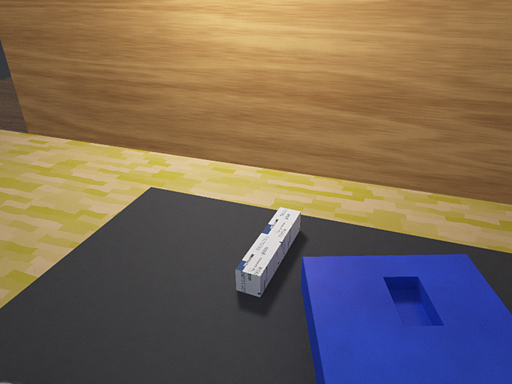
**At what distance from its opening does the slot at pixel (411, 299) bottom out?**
Approximately 15 mm.

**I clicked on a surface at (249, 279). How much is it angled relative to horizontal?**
Approximately 90°.

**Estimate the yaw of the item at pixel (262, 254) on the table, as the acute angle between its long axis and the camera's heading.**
Approximately 24°.

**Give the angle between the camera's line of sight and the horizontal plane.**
Approximately 29°.

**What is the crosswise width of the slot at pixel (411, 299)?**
Approximately 29 mm.

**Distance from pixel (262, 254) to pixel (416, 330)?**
Approximately 147 mm.

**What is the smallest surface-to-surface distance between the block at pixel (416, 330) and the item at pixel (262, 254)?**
Approximately 28 mm.

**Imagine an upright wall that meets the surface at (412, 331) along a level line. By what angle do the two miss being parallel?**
Approximately 90°.

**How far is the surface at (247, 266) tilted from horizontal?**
Approximately 0°.

